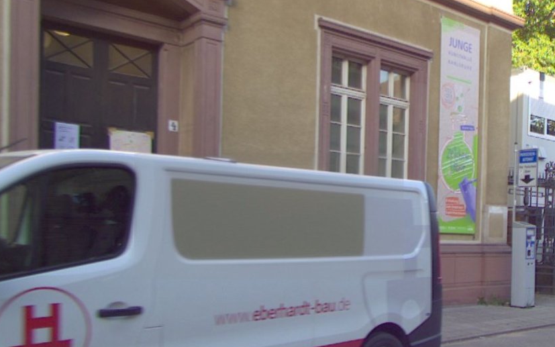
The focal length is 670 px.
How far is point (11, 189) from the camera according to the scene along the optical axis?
3.69 metres

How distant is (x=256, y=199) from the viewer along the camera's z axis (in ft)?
15.2

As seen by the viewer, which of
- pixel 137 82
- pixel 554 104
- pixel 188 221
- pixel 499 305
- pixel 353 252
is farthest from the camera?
pixel 554 104

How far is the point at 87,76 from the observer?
32.0ft

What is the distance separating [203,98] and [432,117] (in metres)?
4.84

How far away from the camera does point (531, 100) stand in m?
17.3

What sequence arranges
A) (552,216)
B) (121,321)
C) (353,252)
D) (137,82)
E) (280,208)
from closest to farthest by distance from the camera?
1. (121,321)
2. (280,208)
3. (353,252)
4. (137,82)
5. (552,216)

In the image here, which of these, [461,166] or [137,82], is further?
[461,166]

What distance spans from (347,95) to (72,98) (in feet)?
14.4

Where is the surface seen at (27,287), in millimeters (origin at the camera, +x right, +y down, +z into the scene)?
(-1281, 580, 3665)

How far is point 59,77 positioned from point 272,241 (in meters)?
5.79

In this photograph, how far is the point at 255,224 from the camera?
4649 mm

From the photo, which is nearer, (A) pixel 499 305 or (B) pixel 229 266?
(B) pixel 229 266

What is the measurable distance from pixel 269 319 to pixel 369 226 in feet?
3.88

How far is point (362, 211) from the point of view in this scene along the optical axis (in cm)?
530

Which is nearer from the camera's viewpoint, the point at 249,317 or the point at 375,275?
the point at 249,317

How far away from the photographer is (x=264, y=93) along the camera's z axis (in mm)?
10346

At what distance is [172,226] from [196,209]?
9.0 inches

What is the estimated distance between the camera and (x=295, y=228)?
4845 mm

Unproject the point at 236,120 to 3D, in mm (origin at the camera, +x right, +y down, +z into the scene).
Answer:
(-564, -727, 10050)

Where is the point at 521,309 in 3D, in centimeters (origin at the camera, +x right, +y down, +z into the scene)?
(454, 243, 1180)

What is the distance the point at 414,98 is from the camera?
12.3 meters

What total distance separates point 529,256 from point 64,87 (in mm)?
12289
